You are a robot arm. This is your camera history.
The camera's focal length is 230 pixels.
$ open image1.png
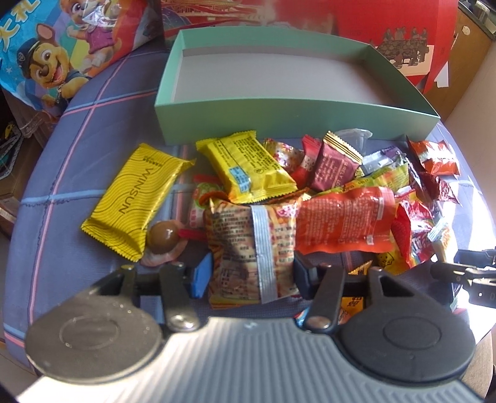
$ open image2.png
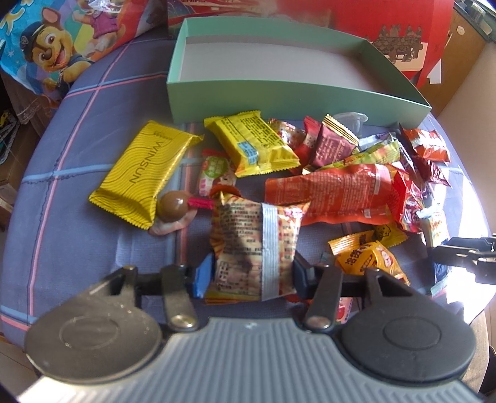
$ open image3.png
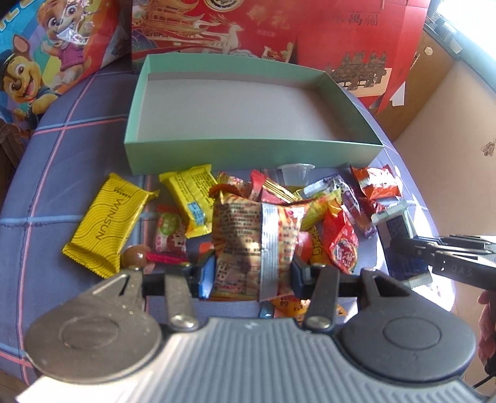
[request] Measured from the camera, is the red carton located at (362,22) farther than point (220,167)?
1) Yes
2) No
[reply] 1
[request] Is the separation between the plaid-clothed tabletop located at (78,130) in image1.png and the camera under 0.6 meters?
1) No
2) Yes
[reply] 2
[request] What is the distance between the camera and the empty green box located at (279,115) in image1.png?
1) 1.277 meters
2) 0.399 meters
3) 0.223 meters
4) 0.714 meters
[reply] 3
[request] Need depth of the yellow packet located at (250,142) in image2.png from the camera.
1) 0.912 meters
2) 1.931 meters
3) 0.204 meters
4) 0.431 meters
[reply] 3
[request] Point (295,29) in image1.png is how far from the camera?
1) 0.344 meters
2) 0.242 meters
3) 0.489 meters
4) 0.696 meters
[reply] 1
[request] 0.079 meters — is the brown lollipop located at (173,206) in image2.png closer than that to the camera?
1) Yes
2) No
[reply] 2
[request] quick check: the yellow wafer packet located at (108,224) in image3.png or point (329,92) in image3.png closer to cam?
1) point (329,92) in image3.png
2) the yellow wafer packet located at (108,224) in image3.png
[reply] 2
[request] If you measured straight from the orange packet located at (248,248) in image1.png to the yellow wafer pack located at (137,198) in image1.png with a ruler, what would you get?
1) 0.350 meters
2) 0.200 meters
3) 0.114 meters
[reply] 3
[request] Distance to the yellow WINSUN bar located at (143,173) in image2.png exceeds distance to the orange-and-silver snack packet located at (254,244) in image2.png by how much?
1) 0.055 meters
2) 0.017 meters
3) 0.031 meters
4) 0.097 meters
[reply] 1
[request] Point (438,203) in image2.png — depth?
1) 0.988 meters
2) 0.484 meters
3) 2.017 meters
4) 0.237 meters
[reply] 4
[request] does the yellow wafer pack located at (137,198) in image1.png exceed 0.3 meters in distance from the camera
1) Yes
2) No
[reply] 2
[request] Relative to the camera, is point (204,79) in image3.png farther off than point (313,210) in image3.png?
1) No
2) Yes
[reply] 2
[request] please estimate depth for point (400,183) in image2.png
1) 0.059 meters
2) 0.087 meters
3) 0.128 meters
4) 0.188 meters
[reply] 4
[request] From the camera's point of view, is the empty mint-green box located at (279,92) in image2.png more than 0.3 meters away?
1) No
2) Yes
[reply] 1
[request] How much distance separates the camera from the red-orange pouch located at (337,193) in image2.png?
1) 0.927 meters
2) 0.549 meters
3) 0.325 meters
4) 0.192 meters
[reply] 4
